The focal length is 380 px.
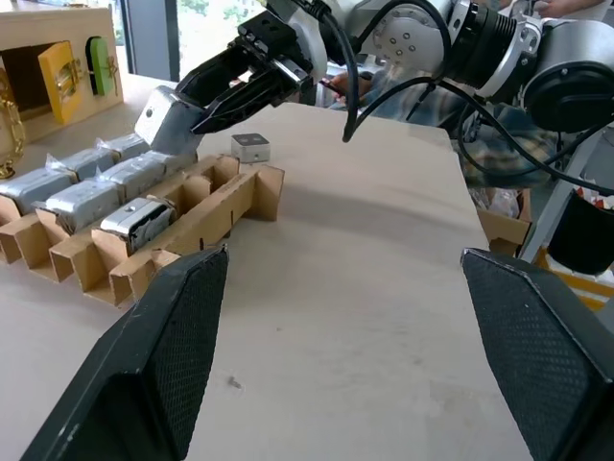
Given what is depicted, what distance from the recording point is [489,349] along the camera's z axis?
8.7 cm

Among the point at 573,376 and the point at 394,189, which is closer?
the point at 573,376

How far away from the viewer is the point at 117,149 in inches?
12.80

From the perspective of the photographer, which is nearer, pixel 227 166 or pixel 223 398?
pixel 223 398

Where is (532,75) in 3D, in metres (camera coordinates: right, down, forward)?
(0.171, -0.121, 0.292)

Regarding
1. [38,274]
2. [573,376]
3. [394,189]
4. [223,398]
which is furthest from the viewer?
[394,189]

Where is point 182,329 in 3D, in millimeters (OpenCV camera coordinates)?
(-24, 18, 71)

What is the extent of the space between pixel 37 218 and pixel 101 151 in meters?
0.094

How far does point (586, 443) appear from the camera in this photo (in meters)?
0.060

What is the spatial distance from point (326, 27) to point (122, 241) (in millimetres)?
218

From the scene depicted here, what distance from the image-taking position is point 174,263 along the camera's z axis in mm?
86

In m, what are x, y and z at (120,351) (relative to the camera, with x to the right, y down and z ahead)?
(-0.031, 0.019, 0.061)

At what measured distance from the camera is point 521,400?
75 millimetres

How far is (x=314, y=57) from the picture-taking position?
0.287 m

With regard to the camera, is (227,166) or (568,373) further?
(227,166)

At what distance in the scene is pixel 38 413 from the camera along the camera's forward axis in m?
0.179

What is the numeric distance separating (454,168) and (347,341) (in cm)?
35.2

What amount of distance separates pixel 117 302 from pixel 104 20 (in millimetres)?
455

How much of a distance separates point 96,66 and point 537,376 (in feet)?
1.908

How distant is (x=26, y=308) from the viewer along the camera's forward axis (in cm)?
22.9

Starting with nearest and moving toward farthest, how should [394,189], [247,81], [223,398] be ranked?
[223,398] < [247,81] < [394,189]

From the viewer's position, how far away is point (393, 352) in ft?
0.778

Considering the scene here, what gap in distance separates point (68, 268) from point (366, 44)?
0.285 meters
